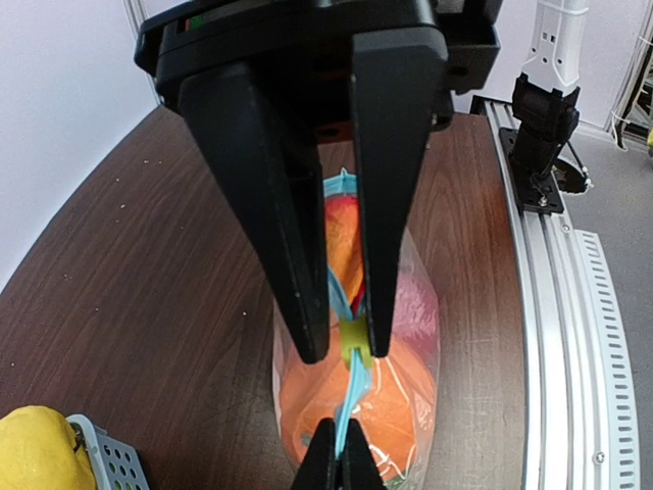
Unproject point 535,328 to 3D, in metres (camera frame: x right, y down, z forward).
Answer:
(0.197, 0.072, 0.294)

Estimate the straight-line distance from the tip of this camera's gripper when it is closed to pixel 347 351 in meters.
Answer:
0.027

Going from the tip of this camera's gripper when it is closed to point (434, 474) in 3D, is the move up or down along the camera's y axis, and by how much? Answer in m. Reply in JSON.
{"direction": "down", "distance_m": 0.118}

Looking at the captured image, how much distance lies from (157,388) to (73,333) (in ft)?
0.483

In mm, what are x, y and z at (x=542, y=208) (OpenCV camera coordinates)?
(267, -60, 386)

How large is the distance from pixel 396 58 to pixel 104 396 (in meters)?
0.368

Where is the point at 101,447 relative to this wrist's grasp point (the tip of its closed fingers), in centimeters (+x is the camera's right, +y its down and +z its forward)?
(-17.1, 8.7, 9.0)

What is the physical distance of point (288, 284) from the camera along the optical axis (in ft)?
0.265

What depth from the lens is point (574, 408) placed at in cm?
23.8

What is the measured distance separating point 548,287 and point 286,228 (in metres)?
0.346

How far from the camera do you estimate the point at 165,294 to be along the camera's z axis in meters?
0.346

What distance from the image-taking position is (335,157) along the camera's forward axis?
0.479 m

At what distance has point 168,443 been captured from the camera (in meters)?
0.246

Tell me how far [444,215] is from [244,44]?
364 mm

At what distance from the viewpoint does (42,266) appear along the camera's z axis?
1.267 ft

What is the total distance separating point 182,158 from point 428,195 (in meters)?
0.390

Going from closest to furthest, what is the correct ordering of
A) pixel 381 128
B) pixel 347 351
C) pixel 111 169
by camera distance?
pixel 381 128 → pixel 347 351 → pixel 111 169

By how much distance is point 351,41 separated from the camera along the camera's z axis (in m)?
0.063

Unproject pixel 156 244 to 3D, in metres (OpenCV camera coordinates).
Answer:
(-0.225, -0.013, 0.394)

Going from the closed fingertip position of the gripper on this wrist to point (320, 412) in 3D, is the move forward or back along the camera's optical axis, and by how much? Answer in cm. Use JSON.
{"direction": "forward", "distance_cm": 2.2}

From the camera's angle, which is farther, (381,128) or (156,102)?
(156,102)

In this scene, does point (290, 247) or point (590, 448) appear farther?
point (590, 448)

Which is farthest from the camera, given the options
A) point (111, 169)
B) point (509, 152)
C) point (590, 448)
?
point (111, 169)

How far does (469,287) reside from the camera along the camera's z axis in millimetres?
331

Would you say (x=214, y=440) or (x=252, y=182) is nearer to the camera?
(x=252, y=182)

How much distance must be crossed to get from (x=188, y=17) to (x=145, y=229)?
40.9 centimetres

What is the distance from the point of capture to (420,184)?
0.435 metres
